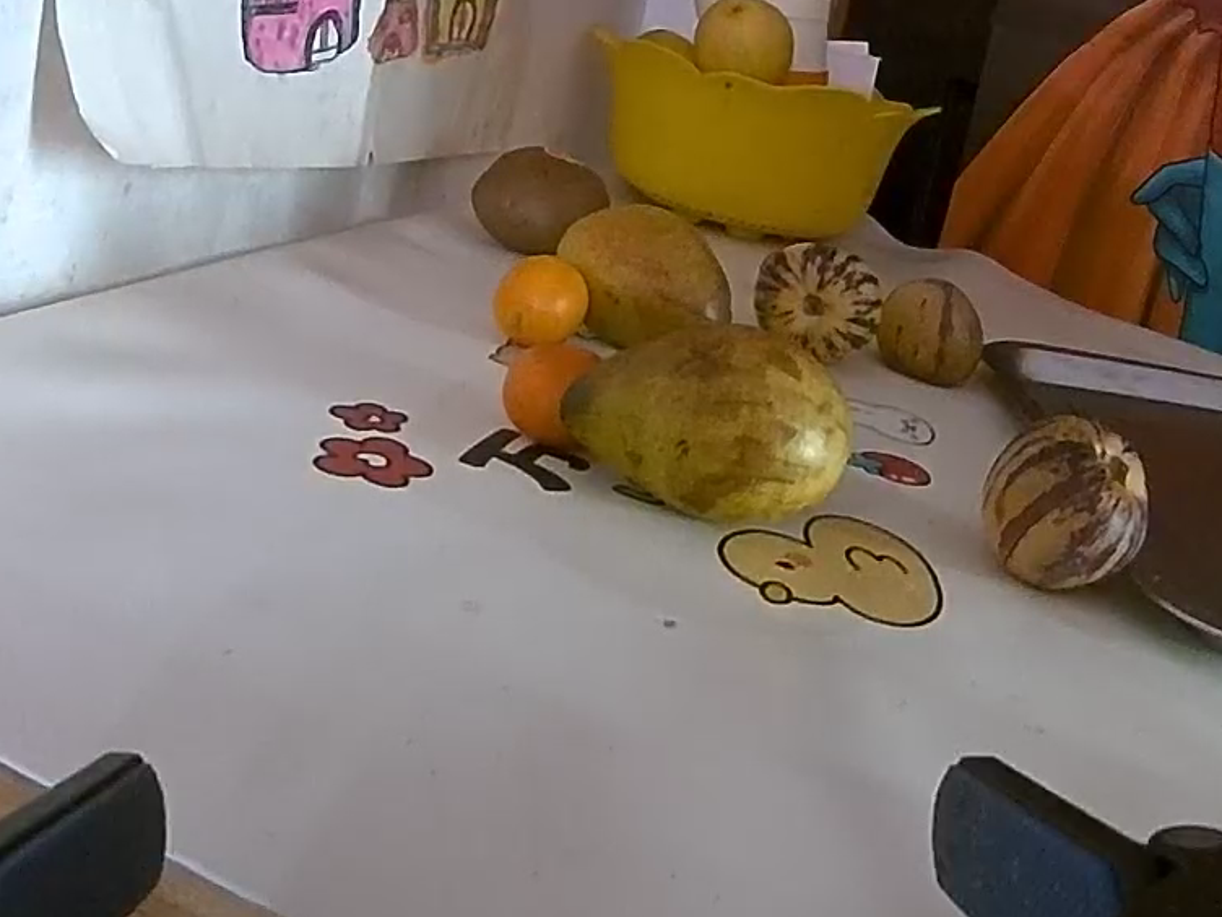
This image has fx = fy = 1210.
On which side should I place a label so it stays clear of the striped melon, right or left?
left
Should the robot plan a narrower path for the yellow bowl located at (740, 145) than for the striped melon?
no
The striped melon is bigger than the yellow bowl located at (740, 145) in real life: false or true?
false
